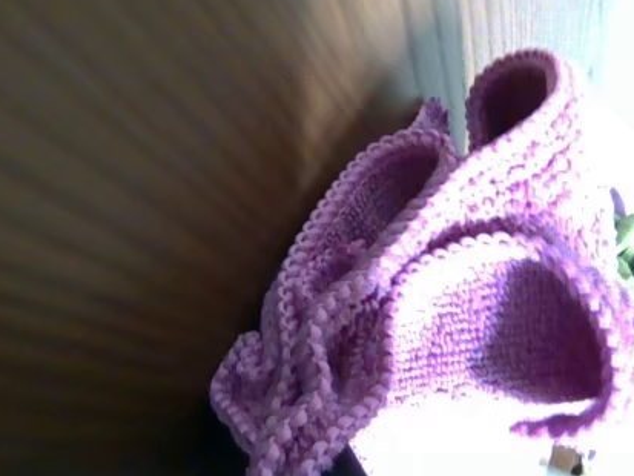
Q: Given point (54, 3) and point (369, 82), return the one closer to the camera.
A: point (54, 3)
Q: Where along the depth axis is point (211, 241), counting from the camera?
A: 7.5 centimetres
Q: Work out how far point (570, 320) is from point (54, 17).
A: 9.0 centimetres
Q: Less than 13 centimetres from the camera: is that where point (570, 320) is? (yes/no)
A: yes
